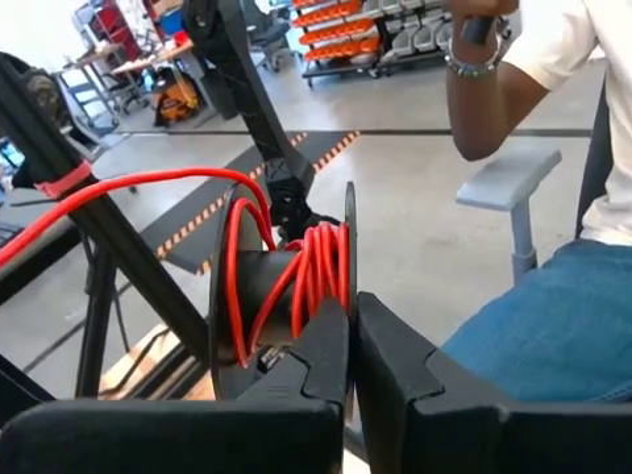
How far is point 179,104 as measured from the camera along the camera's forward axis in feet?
15.837

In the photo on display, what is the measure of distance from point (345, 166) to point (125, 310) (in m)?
1.540

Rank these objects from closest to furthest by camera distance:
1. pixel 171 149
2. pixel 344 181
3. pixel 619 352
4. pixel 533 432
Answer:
pixel 533 432 < pixel 619 352 < pixel 344 181 < pixel 171 149

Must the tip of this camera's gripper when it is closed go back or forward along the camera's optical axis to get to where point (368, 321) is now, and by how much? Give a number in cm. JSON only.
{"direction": "back", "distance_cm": 2.2}

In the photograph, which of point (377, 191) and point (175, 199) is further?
point (175, 199)

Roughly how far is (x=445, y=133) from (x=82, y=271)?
2528mm

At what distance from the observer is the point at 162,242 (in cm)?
274.0

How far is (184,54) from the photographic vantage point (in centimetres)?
433.2

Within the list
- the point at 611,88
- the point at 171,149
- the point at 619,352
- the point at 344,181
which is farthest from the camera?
the point at 171,149

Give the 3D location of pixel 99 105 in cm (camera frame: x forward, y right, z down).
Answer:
(526.4, -269.6, -163.0)

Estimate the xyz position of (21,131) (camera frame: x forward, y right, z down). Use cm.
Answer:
(41.3, -28.9, -10.4)

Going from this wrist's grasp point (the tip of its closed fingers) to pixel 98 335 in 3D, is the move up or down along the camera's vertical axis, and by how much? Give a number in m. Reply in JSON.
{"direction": "down", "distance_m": 0.095}

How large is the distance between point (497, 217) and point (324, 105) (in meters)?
2.297

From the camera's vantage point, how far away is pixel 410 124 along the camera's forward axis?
9.277 ft

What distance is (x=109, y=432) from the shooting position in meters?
0.034

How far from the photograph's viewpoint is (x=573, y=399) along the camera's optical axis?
0.538 metres

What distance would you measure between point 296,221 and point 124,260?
0.287 metres

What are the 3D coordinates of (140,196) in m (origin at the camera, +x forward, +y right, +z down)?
(3.606, -1.495, -0.341)

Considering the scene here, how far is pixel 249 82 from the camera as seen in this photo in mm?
697

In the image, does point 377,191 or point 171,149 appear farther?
point 171,149

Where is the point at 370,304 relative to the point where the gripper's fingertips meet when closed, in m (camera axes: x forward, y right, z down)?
(-0.013, 0.003, -0.005)

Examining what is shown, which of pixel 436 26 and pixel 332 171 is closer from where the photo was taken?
pixel 332 171

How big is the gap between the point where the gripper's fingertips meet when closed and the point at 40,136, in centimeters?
44.1

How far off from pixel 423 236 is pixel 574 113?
108.5 centimetres

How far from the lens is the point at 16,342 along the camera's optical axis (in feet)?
7.969

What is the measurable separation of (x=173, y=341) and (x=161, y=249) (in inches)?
83.62

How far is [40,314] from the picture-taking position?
8.523ft
